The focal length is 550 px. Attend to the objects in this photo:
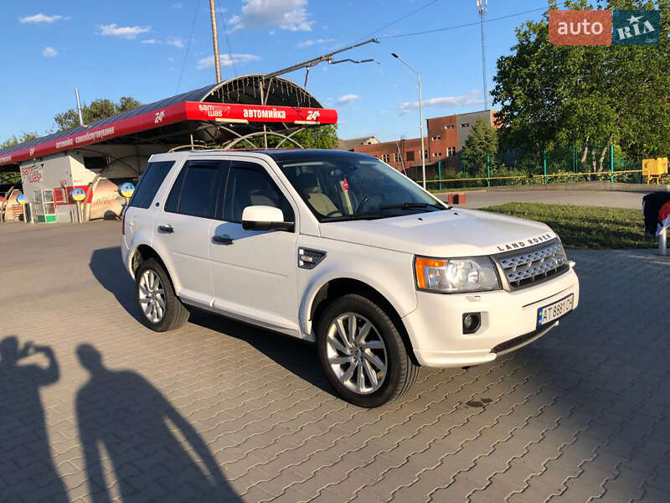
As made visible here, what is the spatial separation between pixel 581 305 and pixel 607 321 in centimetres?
66

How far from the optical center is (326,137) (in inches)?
1531

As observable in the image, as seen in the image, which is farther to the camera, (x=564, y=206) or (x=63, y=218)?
(x=63, y=218)

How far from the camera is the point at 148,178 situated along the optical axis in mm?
6211

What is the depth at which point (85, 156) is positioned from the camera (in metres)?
28.1

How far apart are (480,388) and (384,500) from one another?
5.50ft

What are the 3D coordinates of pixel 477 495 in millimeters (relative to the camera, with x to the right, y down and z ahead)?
(753, 1283, 2920)

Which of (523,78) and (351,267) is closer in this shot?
(351,267)

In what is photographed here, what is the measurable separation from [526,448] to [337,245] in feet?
5.89

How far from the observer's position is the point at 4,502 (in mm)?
2984

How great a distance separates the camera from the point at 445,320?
3.49m

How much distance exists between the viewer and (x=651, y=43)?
101ft

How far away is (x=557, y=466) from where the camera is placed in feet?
10.3

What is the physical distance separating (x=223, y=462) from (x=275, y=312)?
1.38 meters

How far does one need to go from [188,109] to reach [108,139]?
6.98m

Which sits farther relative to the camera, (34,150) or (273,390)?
(34,150)

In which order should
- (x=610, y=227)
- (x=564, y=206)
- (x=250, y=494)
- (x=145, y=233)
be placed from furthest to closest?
(x=564, y=206)
(x=610, y=227)
(x=145, y=233)
(x=250, y=494)

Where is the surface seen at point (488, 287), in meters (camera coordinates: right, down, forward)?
(0.99, 0.24, 3.58)

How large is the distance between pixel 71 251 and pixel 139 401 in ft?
39.7

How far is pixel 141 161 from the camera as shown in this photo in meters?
30.0

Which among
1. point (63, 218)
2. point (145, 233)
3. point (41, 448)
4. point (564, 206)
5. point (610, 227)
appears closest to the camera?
point (41, 448)

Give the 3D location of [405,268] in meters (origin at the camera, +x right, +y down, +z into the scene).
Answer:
(0.46, 0.11, 3.60)

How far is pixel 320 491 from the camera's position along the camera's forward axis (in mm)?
3008
